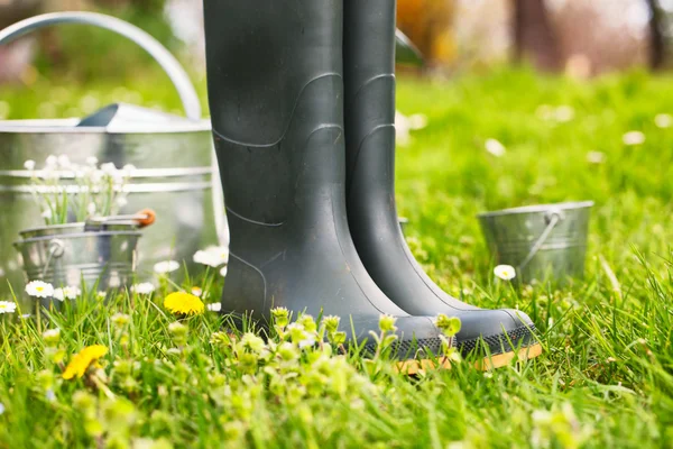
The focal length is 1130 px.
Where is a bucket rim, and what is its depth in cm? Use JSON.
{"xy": [74, 237], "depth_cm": 143.2}
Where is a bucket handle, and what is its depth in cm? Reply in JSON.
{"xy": [551, 225], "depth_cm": 157.4}
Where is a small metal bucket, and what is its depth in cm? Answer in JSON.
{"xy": [81, 254], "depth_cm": 143.7}
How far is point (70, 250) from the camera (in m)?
1.430
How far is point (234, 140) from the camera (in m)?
1.314
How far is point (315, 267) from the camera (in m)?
1.283
